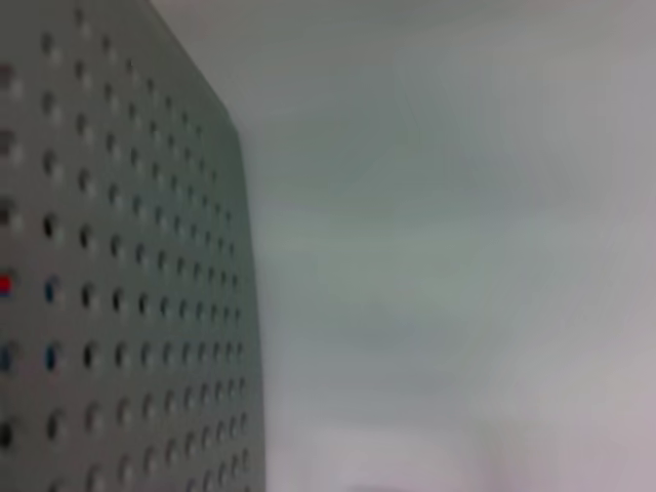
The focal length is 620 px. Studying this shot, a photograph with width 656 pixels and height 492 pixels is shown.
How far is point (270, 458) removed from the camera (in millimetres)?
214

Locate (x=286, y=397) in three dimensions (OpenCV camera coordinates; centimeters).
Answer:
(-1.2, 5.1, 21.6)

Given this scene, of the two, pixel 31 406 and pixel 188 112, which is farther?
pixel 188 112

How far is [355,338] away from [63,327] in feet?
0.423

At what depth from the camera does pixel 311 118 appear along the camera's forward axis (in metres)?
0.228

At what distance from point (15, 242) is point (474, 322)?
15.5cm

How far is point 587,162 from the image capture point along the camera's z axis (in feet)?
0.689

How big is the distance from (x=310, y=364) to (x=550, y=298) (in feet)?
0.273

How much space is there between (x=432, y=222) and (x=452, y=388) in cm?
5.6

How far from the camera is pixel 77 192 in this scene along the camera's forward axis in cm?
10.6

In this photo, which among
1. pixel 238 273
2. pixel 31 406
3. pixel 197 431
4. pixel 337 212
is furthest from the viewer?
pixel 337 212

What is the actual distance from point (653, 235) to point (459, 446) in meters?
0.093

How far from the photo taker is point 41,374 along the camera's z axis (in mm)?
91

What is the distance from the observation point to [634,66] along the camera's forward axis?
0.212 metres

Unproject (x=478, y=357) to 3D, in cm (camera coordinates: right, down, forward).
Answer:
(5.2, 3.6, 20.7)

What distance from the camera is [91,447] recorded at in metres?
0.103

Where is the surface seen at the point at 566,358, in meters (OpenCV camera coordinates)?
(0.079, 0.035, 0.203)

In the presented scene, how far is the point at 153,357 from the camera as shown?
129 mm

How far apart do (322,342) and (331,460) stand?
0.129 ft

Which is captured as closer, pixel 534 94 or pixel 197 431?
pixel 197 431

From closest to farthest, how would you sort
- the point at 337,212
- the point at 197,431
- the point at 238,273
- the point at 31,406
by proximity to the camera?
1. the point at 31,406
2. the point at 197,431
3. the point at 238,273
4. the point at 337,212

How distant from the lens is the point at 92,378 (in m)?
0.106
